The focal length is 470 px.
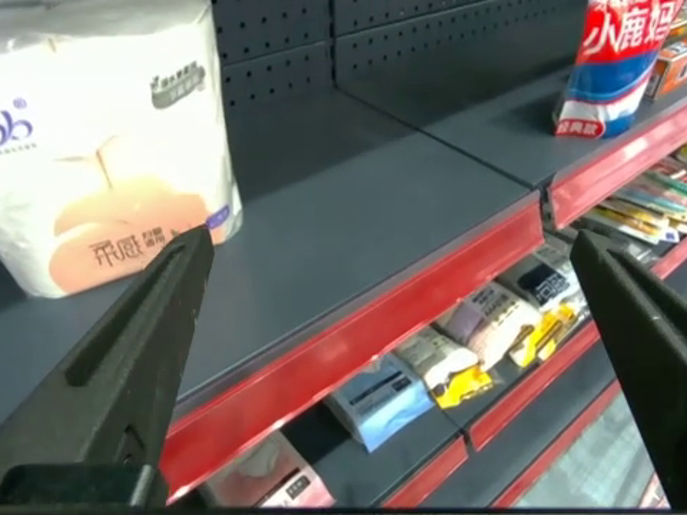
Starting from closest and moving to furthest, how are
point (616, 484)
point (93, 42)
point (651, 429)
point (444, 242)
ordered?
1. point (651, 429)
2. point (93, 42)
3. point (444, 242)
4. point (616, 484)

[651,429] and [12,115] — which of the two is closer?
[651,429]

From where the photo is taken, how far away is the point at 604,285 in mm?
110

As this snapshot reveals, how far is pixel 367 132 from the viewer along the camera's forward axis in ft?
1.617

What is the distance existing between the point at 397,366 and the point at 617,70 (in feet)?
1.576

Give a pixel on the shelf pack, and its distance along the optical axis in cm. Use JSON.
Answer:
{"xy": [76, 129], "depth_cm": 26.5}

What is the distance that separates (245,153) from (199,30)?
0.664ft

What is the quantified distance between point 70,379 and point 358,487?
62.5cm

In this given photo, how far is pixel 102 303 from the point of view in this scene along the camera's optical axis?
0.325m

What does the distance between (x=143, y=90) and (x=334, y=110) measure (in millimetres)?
295

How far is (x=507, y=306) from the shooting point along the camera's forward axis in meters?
0.748

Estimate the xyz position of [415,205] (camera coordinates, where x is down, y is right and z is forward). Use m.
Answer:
(-0.043, 0.060, 0.390)

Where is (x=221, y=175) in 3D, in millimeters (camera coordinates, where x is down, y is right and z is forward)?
(-57, -85, 330)

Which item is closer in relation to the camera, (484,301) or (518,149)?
(518,149)

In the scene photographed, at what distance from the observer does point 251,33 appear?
49.7 cm

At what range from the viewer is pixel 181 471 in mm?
268

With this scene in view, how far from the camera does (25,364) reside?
0.954 feet

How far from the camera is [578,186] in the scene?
0.423 meters
